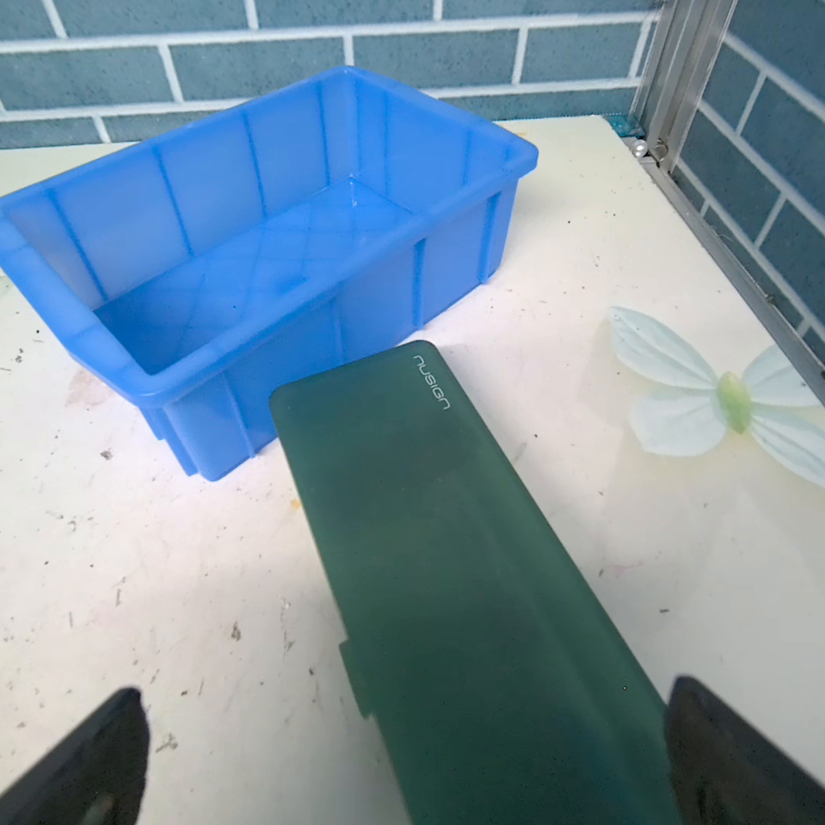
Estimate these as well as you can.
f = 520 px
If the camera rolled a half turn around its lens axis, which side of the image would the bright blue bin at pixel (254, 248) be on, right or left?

Right.

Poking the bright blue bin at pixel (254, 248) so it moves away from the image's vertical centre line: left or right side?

Right.

